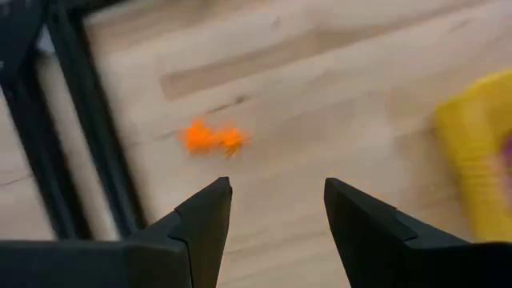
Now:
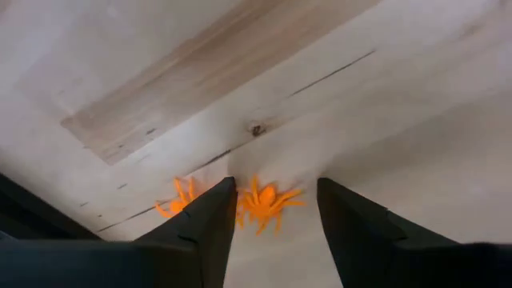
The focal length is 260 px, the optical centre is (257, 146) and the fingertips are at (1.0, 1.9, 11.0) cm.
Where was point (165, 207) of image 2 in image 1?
[181, 134]
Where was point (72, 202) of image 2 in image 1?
[130, 120]
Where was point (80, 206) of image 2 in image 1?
[133, 124]
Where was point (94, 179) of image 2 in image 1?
[154, 109]
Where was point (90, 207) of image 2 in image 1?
[137, 126]
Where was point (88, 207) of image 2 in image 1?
[137, 126]
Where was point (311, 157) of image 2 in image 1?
[261, 120]
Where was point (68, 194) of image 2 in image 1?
[130, 116]
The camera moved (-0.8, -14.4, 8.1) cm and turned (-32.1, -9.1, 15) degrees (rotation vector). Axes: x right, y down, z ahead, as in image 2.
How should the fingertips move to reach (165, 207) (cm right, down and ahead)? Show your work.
In image 1: (181, 134)
Lens distortion: small
Corrected for the turn = (181, 134) rotated by (32.1, 9.1, -15) degrees = (193, -9)
Parallax in y = -9 - 207 = -216 px
Pixels from centre = -9 - 146 = -155 px
Depth = (focal length · move down - pixels from centre · move ahead) / parallax = (260 · (-14.4) - (-155) · 8.1) / (-216) = (-3744 - (-1255.5)) / (-216) = -2488.5 / (-216) = 11.5 cm
Right of the camera = (x - centre x) · depth / focal length = (165 - 257) · 11.5 / 260 = -4.1 cm
Down from the camera = (y - centre y) · depth / focal length = (207 - 146) · 11.5 / 260 = 2.7 cm
Offset = (right, down, depth) - fingertips = (-4.1, 2.7, 11.5) - (1.0, 1.9, 11.0) = (-5.1, 0.8, 0.5) cm
If I closed now, would that point be between the fingertips? no
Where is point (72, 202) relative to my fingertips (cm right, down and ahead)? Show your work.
In image 1: (130, 120)
Lens distortion: small
Corrected for the turn = (130, 120) rotated by (32.1, 9.1, -15) degrees = (135, -7)
Parallax in y = -7 - 202 = -209 px
Pixels from centre = -7 - 146 = -153 px
Depth = (focal length · move down - pixels from centre · move ahead) / parallax = (260 · (-14.4) - (-153) · 8.1) / (-209) = (-3744 - (-1239.3)) / (-209) = -2504.7 / (-209) = 12.0 cm
Right of the camera ≈ -8.7 cm
Down from the camera ≈ 2.6 cm
Offset = (right, down, depth) - fingertips = (-8.7, 2.6, 12.0) - (1.0, 1.9, 11.0) = (-9.7, 0.7, 1.0) cm
If I closed now, would that point be between the fingertips? no
